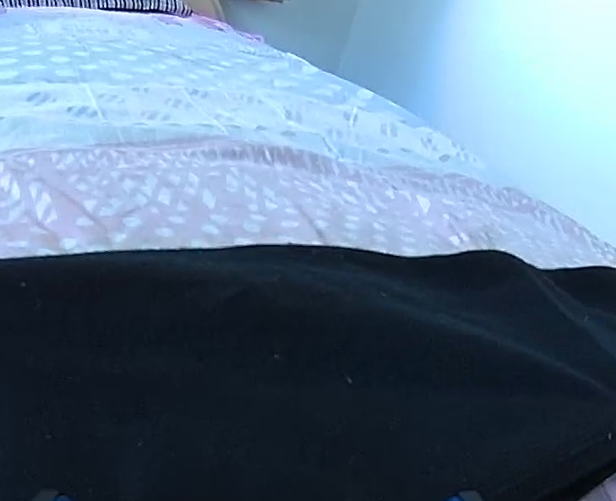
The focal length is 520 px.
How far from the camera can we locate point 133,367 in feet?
0.521

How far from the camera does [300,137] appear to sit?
522 millimetres

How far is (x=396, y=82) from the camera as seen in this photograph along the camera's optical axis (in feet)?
6.467

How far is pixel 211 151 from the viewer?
1.322ft

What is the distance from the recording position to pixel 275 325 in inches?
7.53

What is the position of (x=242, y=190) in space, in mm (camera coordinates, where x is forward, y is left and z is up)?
(339, 42, 40)

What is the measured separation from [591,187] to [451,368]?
4.546 ft

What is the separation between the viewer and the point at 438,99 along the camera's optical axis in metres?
1.802

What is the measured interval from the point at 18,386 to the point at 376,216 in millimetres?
264

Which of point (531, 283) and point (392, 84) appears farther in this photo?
point (392, 84)

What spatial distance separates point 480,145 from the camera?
1671 mm

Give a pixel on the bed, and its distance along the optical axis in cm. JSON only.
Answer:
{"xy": [103, 161], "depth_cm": 33.9}

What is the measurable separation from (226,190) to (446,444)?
21.8cm

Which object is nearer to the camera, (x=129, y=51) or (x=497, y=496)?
(x=497, y=496)

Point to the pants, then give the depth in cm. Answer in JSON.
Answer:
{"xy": [145, 423], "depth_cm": 14.3}

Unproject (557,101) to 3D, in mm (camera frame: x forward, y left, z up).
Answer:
(1408, -755, 482)

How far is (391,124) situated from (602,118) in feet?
3.140

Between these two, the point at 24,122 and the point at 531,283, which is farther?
the point at 24,122

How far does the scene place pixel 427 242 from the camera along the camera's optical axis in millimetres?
333
